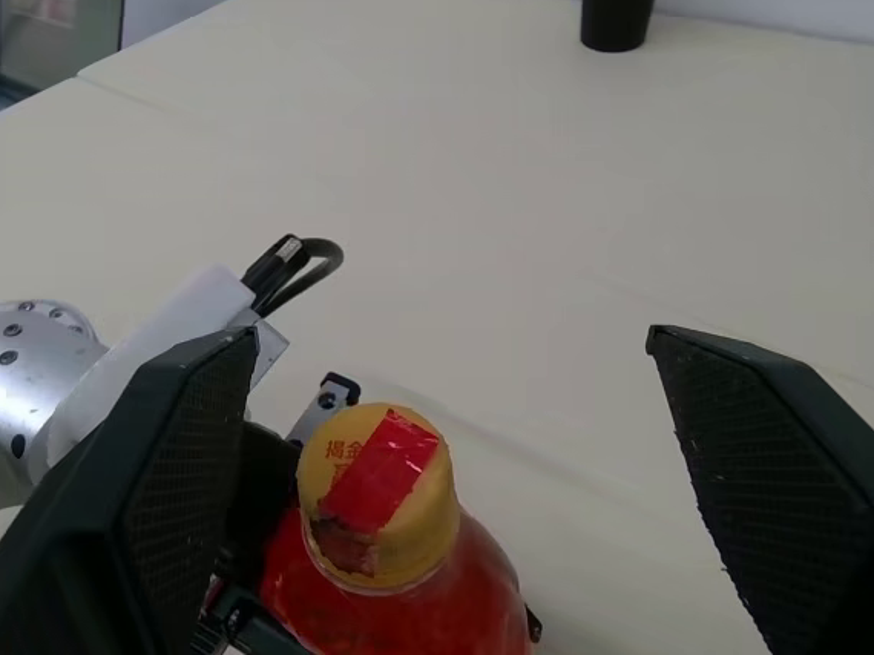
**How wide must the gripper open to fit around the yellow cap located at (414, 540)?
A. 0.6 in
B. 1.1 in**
B

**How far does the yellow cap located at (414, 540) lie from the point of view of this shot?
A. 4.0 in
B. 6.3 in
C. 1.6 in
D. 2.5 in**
A

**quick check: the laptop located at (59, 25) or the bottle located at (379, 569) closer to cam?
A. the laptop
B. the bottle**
B

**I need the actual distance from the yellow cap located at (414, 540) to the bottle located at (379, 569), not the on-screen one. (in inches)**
0.4 in

